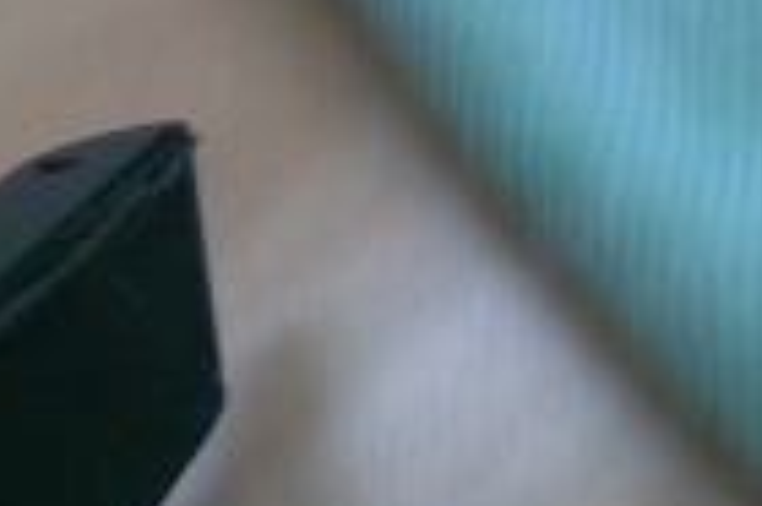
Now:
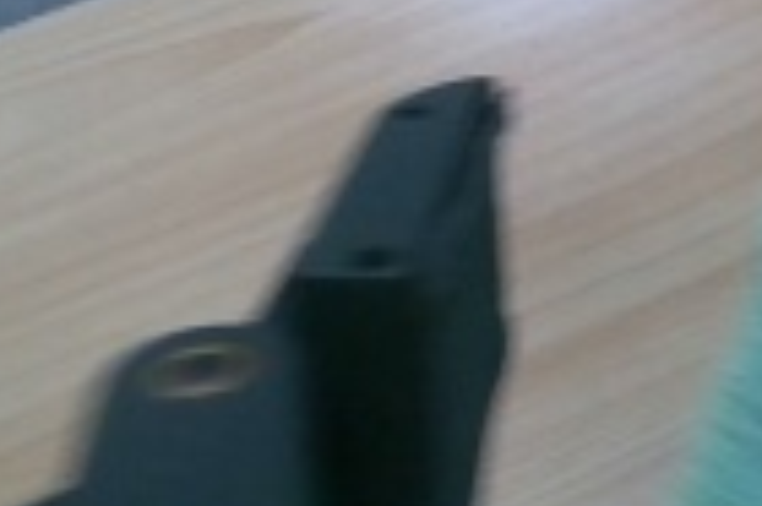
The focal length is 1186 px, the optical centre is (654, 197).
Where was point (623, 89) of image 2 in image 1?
out of view
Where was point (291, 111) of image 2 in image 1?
out of view
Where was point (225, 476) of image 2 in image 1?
on the gripper
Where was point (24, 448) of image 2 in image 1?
out of view
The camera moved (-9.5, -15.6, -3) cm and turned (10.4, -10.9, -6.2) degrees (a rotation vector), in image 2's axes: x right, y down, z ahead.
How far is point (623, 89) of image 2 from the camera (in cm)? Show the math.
In image 1: out of view, so can't triangulate
Estimated depth ≈ 30.7 cm
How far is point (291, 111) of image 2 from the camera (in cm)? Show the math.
In image 1: out of view, so can't triangulate
Estimated depth ≈ 30.9 cm
